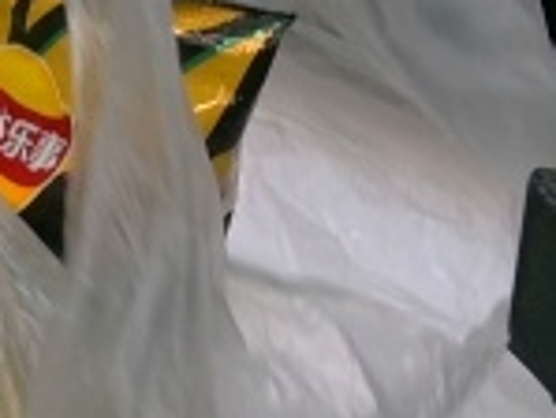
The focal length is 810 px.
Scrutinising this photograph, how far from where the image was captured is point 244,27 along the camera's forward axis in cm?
22.1

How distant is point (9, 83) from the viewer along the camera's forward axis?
250mm

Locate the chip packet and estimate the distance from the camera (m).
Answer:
(20, 113), 0.247 m

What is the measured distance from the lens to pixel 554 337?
9.9 cm

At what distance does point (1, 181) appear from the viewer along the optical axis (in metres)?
0.246
